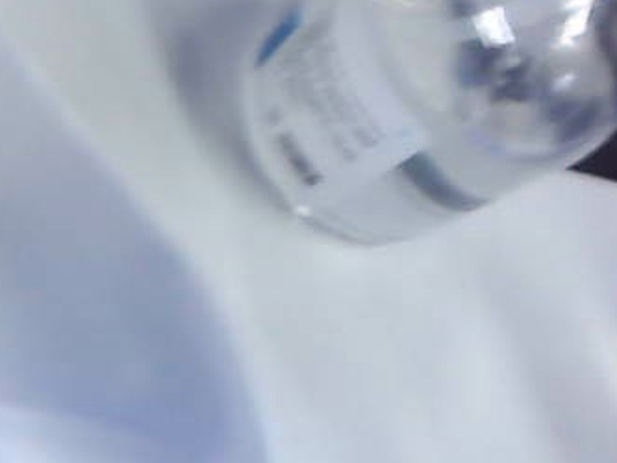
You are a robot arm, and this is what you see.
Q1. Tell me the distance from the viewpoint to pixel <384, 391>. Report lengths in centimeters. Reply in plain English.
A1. Pixel <384, 391> sits 26.3 centimeters from the camera.

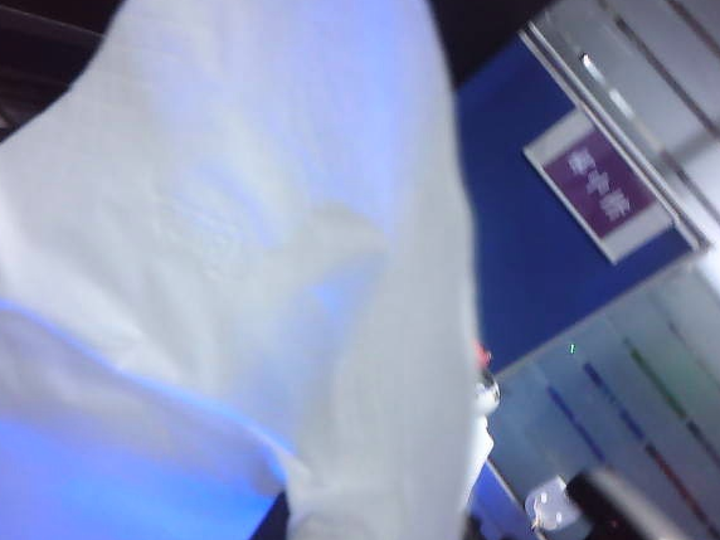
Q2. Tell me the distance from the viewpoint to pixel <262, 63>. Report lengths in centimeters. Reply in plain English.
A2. Pixel <262, 63> sits 15.4 centimeters from the camera.

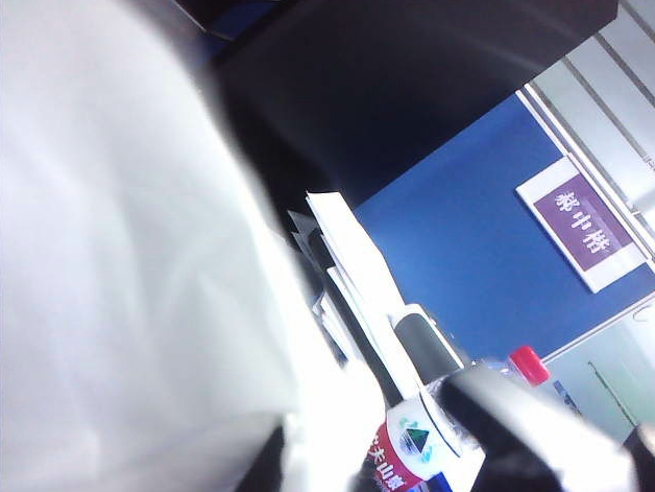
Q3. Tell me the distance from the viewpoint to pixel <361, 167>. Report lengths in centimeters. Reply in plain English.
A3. Pixel <361, 167> sits 59.1 centimeters from the camera.

